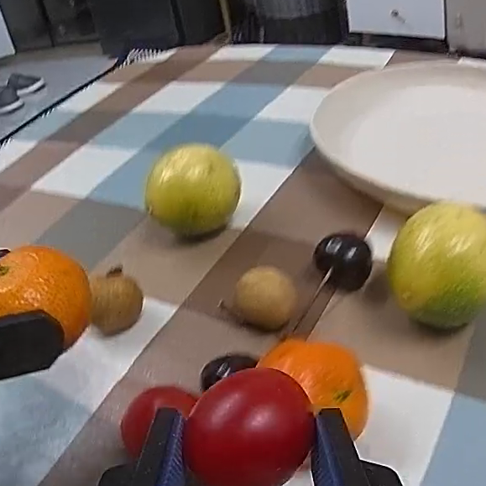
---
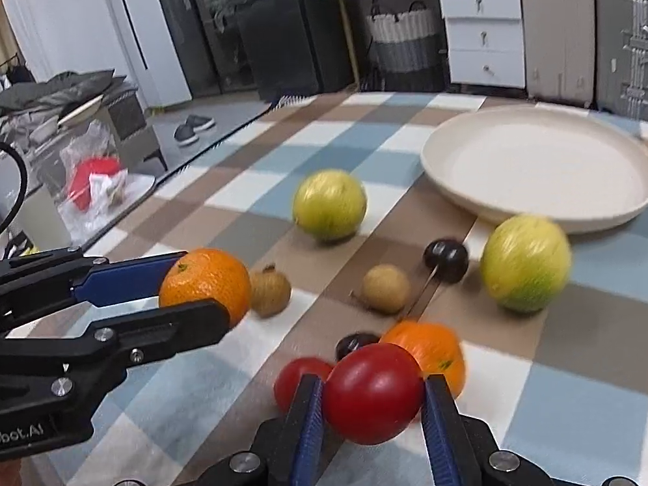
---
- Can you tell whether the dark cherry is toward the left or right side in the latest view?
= right
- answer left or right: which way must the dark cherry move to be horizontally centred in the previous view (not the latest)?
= left
